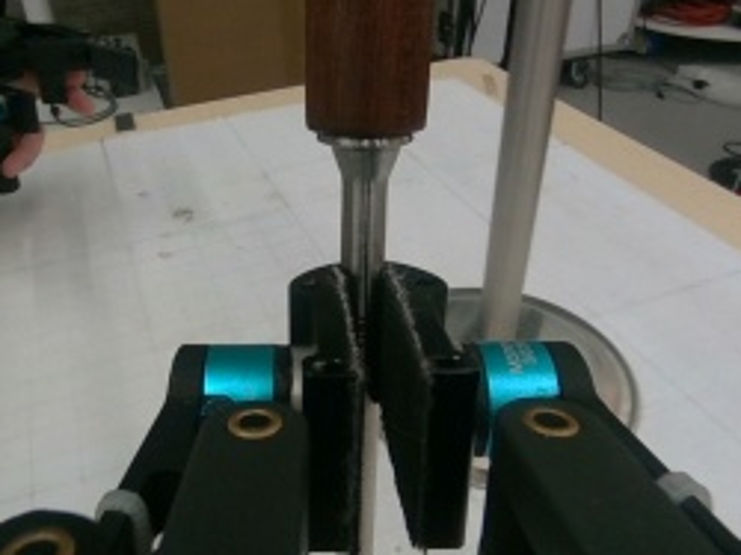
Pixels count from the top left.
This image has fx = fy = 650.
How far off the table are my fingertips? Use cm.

I'd estimate 17.5 centimeters.

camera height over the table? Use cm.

The camera is at 24.9 centimeters.

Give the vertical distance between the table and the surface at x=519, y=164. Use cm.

Its height is 12.6 centimeters.

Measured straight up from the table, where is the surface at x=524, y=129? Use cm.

Its height is 14.1 centimeters.

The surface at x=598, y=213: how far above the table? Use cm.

It's 0.0 centimeters up.

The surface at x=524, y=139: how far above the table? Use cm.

Its height is 13.7 centimeters.

